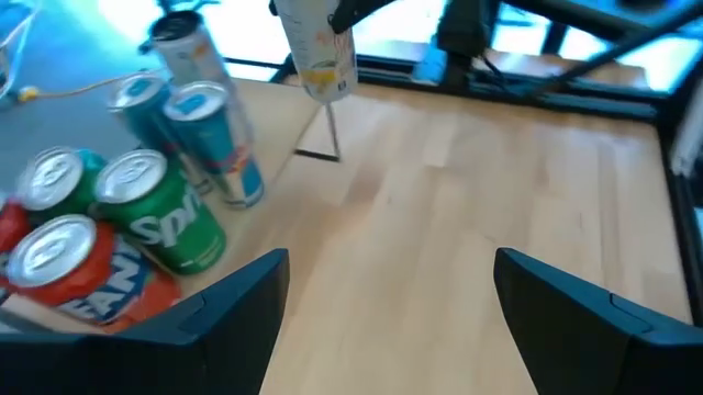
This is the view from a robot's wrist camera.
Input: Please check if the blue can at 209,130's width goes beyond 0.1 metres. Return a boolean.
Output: false
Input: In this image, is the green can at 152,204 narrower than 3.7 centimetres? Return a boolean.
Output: false
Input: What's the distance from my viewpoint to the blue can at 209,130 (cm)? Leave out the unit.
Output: 30.7
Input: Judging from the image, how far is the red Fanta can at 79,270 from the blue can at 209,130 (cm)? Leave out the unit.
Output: 14.2
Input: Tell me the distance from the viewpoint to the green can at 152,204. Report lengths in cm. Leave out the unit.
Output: 27.1
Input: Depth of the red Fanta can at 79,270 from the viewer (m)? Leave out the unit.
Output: 0.235
